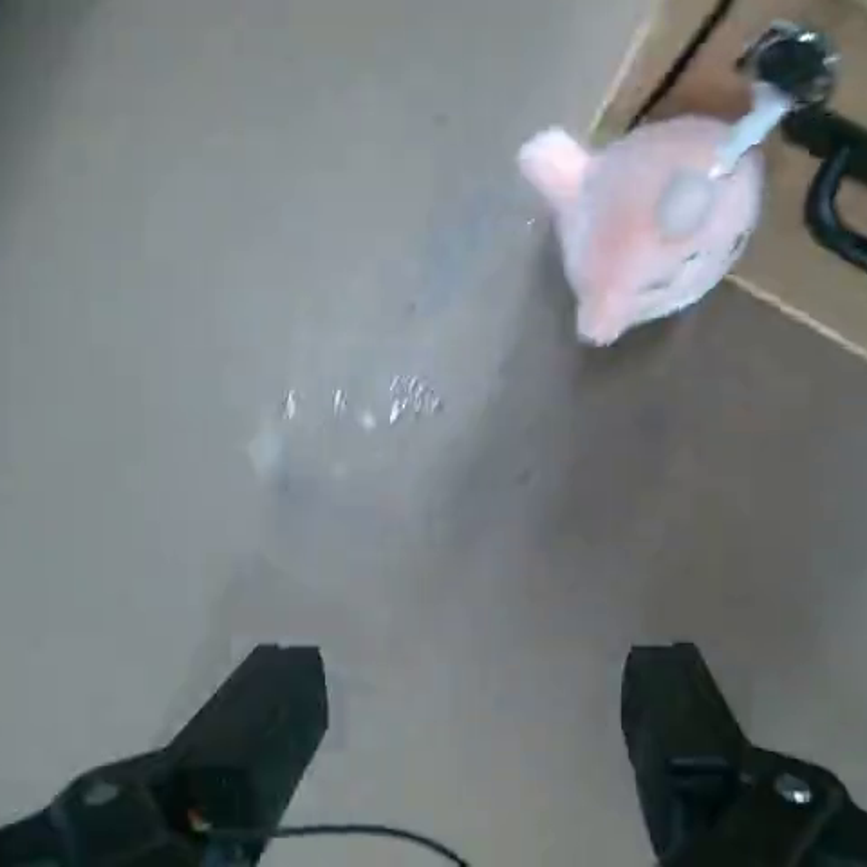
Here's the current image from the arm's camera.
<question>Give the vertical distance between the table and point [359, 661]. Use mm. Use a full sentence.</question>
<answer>Relative to the table, the height of point [359, 661] is 0 millimeters.</answer>
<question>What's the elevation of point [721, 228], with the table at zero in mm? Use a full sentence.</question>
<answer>Point [721, 228] is 252 millimeters above the table.</answer>
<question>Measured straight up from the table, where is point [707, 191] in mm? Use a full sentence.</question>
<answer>Point [707, 191] is 260 millimeters above the table.</answer>
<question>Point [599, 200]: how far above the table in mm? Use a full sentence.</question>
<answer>Relative to the table, the height of point [599, 200] is 228 millimeters.</answer>
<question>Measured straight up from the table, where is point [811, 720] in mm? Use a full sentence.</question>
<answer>Relative to the table, the height of point [811, 720] is 0 millimeters.</answer>
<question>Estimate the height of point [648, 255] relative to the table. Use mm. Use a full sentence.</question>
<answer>Point [648, 255] is 243 millimeters above the table.</answer>
